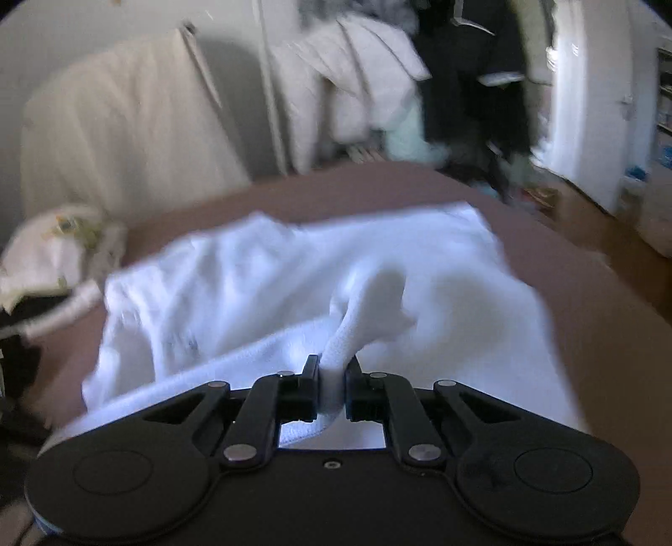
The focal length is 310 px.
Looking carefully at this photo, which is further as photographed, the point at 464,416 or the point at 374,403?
the point at 374,403

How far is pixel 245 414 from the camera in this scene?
0.068 meters

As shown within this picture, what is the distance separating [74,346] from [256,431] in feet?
1.493

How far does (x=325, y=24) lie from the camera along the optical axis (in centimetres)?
80.7

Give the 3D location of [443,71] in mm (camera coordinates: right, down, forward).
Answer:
(451, -824, 944)

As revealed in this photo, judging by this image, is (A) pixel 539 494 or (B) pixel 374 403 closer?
(A) pixel 539 494

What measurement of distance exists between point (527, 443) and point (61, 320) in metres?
0.593

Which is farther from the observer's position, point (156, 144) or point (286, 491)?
point (156, 144)

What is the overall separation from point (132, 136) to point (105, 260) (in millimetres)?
445

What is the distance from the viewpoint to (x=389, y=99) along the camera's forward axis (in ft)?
3.222

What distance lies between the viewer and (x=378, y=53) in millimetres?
871

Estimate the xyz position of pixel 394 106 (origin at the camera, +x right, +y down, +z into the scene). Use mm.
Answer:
(245, -650, 997)

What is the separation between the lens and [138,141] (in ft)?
2.219

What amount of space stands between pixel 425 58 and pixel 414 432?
129.1cm

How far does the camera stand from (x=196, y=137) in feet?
2.393

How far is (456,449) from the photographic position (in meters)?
0.060

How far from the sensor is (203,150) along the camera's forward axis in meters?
0.755
